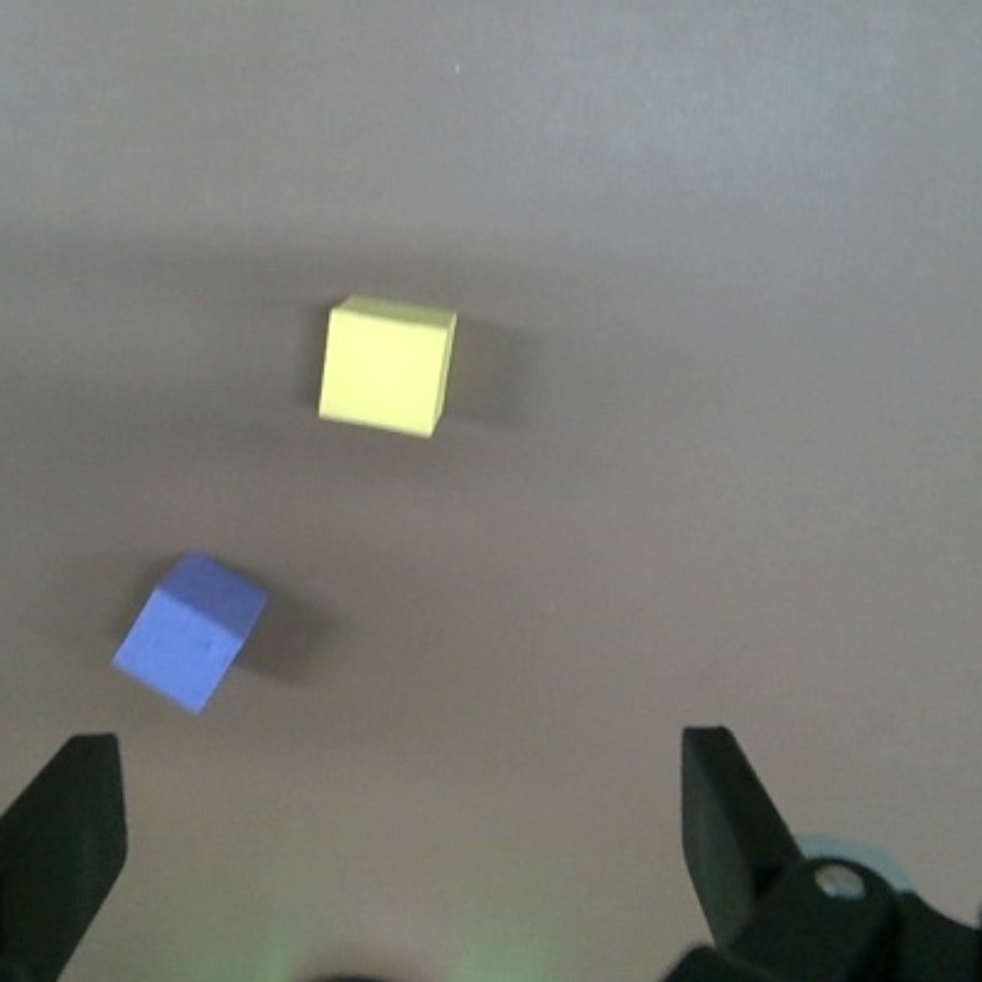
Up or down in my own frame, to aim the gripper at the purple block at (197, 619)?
down
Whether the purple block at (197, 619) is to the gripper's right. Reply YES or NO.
NO
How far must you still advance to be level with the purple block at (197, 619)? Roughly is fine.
15 in
